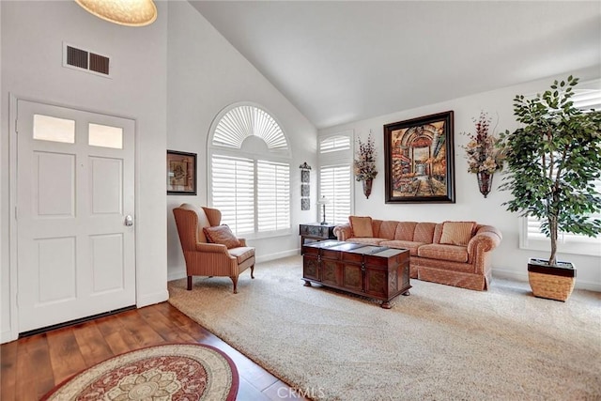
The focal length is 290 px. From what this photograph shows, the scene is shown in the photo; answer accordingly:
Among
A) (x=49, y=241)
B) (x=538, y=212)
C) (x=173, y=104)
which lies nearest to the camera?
(x=49, y=241)

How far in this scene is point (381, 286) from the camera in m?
3.25

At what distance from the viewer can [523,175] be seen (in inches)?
137

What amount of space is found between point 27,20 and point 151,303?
121 inches

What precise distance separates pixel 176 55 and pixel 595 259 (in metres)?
6.58

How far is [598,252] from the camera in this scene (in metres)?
3.70

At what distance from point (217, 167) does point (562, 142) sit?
4654 mm

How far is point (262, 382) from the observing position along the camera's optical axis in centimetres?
195

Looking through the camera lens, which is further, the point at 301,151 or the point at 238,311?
the point at 301,151

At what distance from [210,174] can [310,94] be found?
2600 mm

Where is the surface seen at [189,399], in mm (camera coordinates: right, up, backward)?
(-700, -1252, -1792)

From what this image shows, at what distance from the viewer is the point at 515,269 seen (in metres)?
4.34

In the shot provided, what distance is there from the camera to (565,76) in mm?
3920

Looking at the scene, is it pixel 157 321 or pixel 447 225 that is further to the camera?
pixel 447 225

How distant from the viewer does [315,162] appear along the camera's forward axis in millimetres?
6852

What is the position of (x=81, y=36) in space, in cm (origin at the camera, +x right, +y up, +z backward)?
(-225, 169, -293)

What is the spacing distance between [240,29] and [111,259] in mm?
3971

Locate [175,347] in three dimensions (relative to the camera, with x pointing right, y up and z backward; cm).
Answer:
(-106, -124, -242)

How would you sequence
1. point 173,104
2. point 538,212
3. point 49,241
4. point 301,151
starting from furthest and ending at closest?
point 301,151
point 173,104
point 538,212
point 49,241

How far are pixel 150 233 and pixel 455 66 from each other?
4822 mm

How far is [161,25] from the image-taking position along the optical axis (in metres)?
3.47

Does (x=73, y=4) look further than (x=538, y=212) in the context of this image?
No

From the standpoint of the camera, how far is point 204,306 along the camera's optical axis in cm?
329
